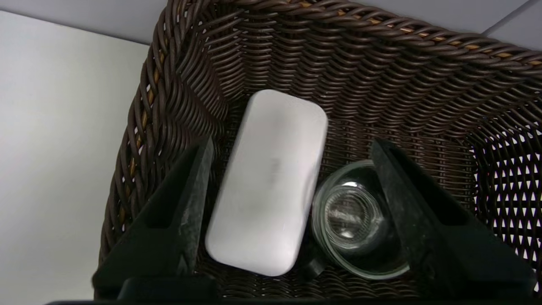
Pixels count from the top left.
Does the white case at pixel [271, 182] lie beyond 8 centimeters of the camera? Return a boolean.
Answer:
true
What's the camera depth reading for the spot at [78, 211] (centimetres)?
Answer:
~21.8 centimeters
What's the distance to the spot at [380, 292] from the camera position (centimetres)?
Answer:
~20.3 centimeters
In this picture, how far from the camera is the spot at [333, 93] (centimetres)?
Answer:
~21.8 centimeters
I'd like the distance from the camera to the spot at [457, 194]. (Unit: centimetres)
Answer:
~24.4 centimeters
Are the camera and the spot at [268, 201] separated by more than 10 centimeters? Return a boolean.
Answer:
true
